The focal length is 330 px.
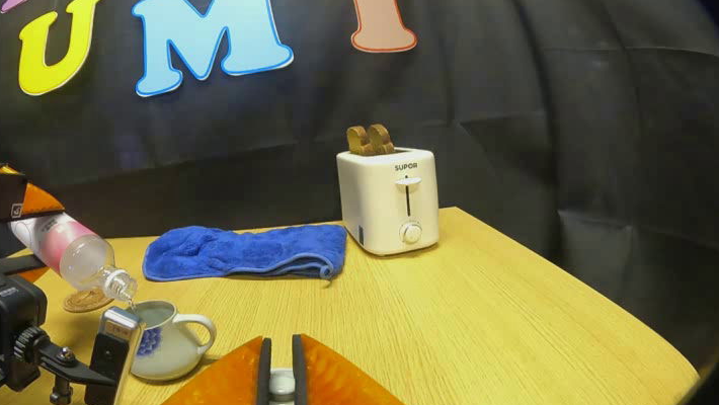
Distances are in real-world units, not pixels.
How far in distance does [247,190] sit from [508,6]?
0.83 meters

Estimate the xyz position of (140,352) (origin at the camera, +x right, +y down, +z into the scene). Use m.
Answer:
(-0.167, 0.142, 0.188)

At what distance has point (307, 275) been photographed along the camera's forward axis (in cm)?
42.6

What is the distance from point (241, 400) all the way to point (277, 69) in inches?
25.26

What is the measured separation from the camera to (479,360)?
0.23 meters

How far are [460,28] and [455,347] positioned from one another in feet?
2.32

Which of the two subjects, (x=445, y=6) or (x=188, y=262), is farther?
(x=445, y=6)

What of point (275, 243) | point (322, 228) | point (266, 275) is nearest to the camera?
point (266, 275)

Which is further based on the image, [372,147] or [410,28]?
[410,28]

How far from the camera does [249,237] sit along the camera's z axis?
0.52m

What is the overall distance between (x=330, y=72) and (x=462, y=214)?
41.8cm

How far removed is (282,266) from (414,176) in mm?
231

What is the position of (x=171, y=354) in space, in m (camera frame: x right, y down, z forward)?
(-0.144, 0.145, 0.203)

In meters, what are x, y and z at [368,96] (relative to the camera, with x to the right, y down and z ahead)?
(0.026, -0.244, 0.633)

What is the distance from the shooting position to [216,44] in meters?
0.55

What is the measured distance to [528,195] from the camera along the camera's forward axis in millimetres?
696

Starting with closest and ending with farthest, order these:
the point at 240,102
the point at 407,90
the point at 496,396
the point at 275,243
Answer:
the point at 496,396 → the point at 275,243 → the point at 240,102 → the point at 407,90

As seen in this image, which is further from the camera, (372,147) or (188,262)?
(372,147)

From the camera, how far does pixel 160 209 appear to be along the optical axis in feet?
2.01

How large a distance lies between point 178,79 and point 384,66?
43.5cm

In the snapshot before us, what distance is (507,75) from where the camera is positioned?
640 millimetres

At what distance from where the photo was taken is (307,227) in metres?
0.54

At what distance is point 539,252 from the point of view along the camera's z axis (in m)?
0.72
